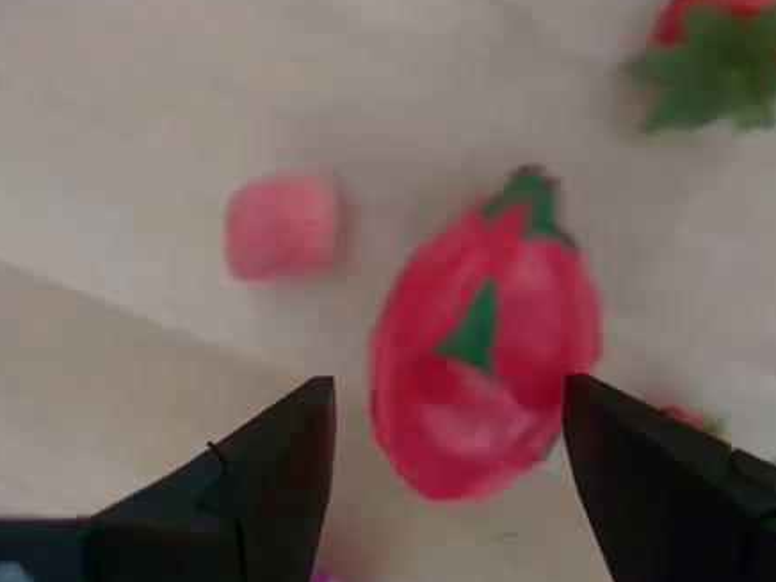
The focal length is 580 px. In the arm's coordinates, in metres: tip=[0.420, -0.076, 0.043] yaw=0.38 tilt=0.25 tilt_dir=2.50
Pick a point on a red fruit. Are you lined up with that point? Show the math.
Red fruit: pixel (486, 331)
Where the gripper would land: (449, 387)
Error right in the picture ≈ 0.007 m
Error up in the picture ≈ 0.011 m
Picture right, in the arm's axes = (cos(yaw), sin(yaw)) = (cos(0.38), sin(0.38)) = (0.929, 0.371)
Picture up, in the arm's axes = (-sin(yaw), cos(yaw)) = (-0.371, 0.929)
Move = error right × picture right + error up × picture up = 0.007 × (0.929, 0.371) + 0.011 × (-0.371, 0.929) = (0.002, 0.013) m
Goal = tip + move = (0.420, -0.076) + (0.002, 0.013) = (0.422, -0.063) m
Length of the move = √(0.002² + 0.013²) = 0.013 m
Lined up (within 0.02 m)? 0.013 < 0.02, so yes
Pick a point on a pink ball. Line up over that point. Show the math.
Pink ball: pixel (280, 226)
Where the gripper would land: (449, 387)
Error right in the picture ≈ -0.040 m
Error up in the picture ≈ 0.031 m
Picture right, in the arm's axes = (cos(yaw), sin(yaw)) = (cos(0.38), sin(0.38)) = (0.929, 0.371)
Picture up, in the arm's axes = (-sin(yaw), cos(yaw)) = (-0.371, 0.929)
Move = error right × picture right + error up × picture up = -0.040 × (0.929, 0.371) + 0.031 × (-0.371, 0.929) = (-0.049, 0.014) m
Goal = tip + move = (0.420, -0.076) + (-0.049, 0.014) = (0.371, -0.062) m
Length of the move = √((-0.049)² + 0.014²) = 0.051 m
Already lined up (within 0.02 m)? 0.051 ≥ 0.02, so no
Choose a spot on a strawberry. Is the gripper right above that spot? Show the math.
Strawberry: pixel (728, 59)
Where the gripper would land: (449, 387)
Error right in the picture ≈ 0.055 m
Error up in the picture ≈ 0.066 m
Picture right, in the arm's axes = (cos(yaw), sin(yaw)) = (cos(0.38), sin(0.38)) = (0.929, 0.371)
Picture up, in the arm's axes = (-sin(yaw), cos(yaw)) = (-0.371, 0.929)
Move = error right × picture right + error up × picture up = 0.055 × (0.929, 0.371) + 0.066 × (-0.371, 0.929) = (0.027, 0.082) m
Goal = tip + move = (0.420, -0.076) + (0.027, 0.082) = (0.447, 0.006) m
Length of the move = √(0.027² + 0.082²) = 0.086 m
Lined up (within 0.02 m)? 0.086 ≥ 0.02, so no
